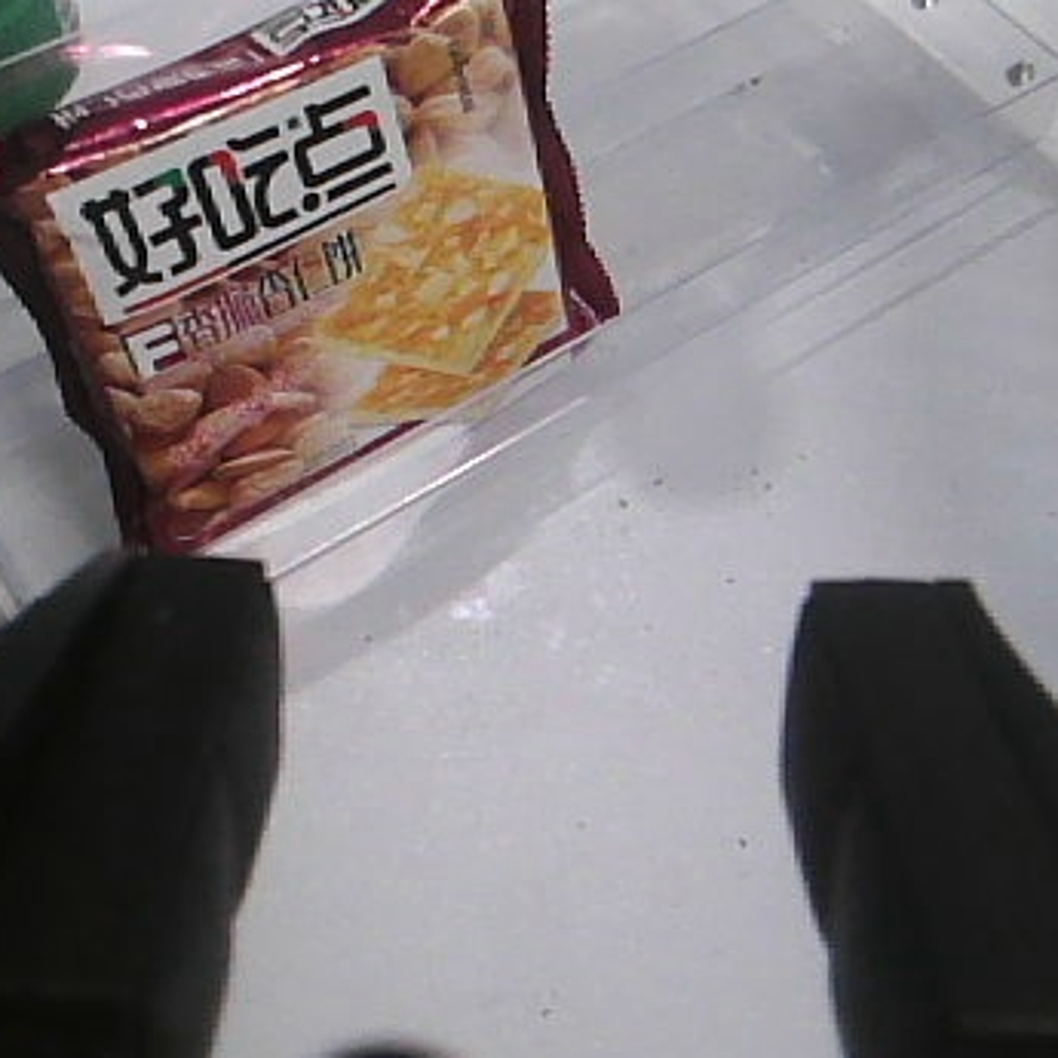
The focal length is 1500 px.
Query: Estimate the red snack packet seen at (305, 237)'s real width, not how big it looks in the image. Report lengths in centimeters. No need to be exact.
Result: 13
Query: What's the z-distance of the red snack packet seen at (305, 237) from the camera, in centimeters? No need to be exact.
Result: 35
